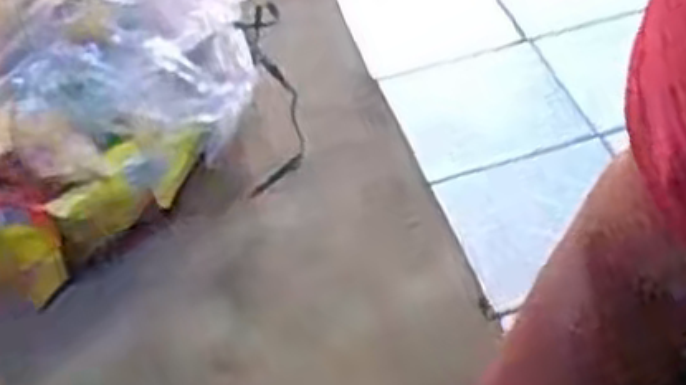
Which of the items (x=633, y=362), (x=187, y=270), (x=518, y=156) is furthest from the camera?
(x=518, y=156)

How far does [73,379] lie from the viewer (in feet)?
3.372

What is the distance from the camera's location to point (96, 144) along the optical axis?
1124 mm

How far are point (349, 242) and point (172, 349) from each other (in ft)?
0.679

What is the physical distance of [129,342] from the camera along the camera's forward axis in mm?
1052

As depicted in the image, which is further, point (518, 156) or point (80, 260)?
point (518, 156)

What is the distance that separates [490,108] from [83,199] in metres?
0.474

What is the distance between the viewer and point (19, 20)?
3.801 feet

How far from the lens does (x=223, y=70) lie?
117.9 centimetres

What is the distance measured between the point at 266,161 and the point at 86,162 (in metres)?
0.191

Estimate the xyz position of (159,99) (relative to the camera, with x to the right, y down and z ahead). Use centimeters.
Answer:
(-18.5, -9.4, 114.8)

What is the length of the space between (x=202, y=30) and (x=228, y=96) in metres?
0.083

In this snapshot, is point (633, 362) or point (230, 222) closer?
point (633, 362)

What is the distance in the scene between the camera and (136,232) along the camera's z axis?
3.716 ft

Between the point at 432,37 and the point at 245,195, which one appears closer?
the point at 245,195

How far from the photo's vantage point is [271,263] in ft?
3.691

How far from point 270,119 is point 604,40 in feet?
1.386

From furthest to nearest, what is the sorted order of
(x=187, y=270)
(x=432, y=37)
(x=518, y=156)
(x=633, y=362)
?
(x=432, y=37) > (x=518, y=156) > (x=187, y=270) > (x=633, y=362)

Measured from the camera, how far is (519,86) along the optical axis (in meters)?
1.315

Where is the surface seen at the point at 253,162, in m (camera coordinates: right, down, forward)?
(-0.094, -0.032, 1.198)

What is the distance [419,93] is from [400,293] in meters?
0.338

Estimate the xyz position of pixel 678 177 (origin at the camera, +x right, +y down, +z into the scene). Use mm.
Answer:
(83, -4, 278)

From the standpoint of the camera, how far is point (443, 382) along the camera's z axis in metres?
1.014
